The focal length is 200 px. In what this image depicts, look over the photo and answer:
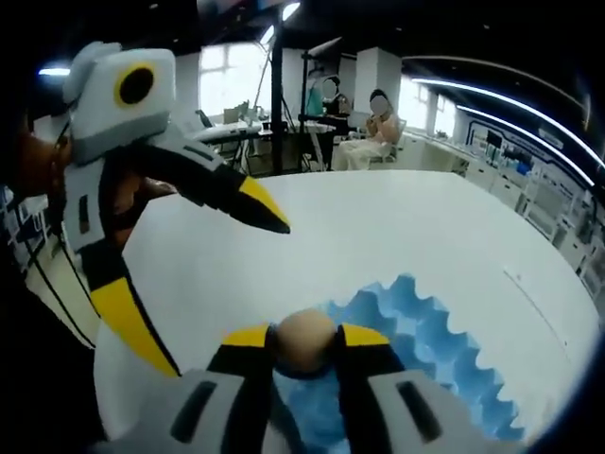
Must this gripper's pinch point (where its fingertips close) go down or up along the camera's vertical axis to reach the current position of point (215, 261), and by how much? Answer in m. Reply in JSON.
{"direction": "up", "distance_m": 0.023}

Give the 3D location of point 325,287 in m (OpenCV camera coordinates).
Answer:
(0.021, 0.054, 0.197)

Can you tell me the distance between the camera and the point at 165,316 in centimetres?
14.6

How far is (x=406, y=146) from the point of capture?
2.590 metres

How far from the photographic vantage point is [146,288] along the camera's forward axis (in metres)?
0.168

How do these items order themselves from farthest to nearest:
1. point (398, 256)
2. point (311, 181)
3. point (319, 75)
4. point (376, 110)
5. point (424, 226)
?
point (376, 110)
point (319, 75)
point (311, 181)
point (424, 226)
point (398, 256)

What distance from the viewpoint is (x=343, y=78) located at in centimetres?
355.9

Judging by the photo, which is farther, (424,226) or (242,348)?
(424,226)

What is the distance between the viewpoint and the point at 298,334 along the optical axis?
104 millimetres

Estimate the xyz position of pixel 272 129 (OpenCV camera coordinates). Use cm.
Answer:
(-10.3, -33.8, 57.1)

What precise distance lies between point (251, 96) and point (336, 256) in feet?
13.889

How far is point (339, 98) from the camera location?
7.106 ft

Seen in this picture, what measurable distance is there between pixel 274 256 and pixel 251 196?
0.112 meters

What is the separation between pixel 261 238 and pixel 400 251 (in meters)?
0.188

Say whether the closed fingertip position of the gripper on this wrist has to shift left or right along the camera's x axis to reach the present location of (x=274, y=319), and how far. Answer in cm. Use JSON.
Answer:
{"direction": "left", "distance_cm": 3.8}

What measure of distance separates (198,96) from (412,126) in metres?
5.354

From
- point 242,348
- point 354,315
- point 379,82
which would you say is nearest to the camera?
point 242,348

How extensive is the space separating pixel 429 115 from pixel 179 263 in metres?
6.523

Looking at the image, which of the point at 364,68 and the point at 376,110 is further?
the point at 364,68

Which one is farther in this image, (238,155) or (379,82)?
(379,82)

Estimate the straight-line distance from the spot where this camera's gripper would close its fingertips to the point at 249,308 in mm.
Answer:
76

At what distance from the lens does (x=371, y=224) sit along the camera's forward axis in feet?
0.984

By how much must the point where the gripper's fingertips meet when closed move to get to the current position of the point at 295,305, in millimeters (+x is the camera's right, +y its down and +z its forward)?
(-20, 11, 50)

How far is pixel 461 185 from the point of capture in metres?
0.595

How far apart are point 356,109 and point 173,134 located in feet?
14.724

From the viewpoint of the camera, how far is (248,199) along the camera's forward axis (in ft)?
0.425

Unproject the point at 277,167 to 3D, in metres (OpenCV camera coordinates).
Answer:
(-0.092, -0.224, 0.641)
